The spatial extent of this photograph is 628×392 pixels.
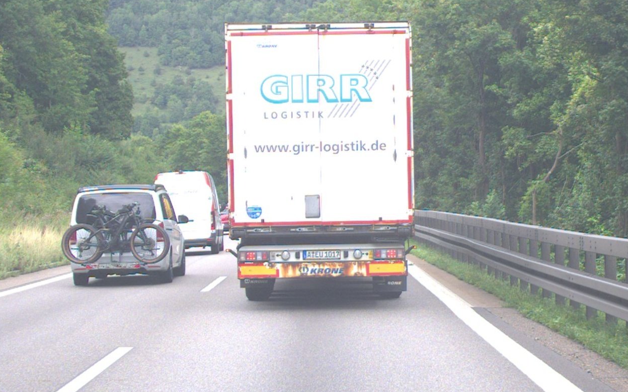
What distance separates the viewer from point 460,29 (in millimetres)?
66351

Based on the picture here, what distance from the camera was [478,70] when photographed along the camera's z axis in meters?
71.6

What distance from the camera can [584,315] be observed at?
20.5 m

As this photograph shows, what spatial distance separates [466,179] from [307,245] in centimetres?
5293

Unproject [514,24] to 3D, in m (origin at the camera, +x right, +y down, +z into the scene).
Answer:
(7.00, -5.97, 60.40)

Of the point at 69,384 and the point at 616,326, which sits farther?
the point at 616,326

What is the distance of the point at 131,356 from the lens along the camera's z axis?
16836mm

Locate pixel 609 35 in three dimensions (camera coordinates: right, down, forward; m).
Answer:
(7.67, -4.14, 44.76)

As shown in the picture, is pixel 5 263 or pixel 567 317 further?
pixel 5 263

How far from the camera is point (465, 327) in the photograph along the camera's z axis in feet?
68.2

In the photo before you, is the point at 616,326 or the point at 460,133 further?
the point at 460,133

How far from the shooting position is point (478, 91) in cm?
7052

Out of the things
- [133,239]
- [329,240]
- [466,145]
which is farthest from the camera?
[466,145]

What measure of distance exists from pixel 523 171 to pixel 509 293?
39.9 meters

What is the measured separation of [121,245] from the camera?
102 ft

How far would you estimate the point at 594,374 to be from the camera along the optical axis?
1515 cm

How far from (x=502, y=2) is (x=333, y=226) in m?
40.3

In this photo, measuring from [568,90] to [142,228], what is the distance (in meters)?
30.1

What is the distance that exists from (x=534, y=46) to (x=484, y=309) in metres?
39.1

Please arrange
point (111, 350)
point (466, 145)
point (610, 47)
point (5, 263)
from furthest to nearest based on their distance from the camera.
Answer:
point (466, 145) > point (610, 47) > point (5, 263) > point (111, 350)

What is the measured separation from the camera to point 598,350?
698 inches

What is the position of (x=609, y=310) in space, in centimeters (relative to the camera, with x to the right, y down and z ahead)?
(302, 116, 1753)

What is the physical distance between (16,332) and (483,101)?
5709cm
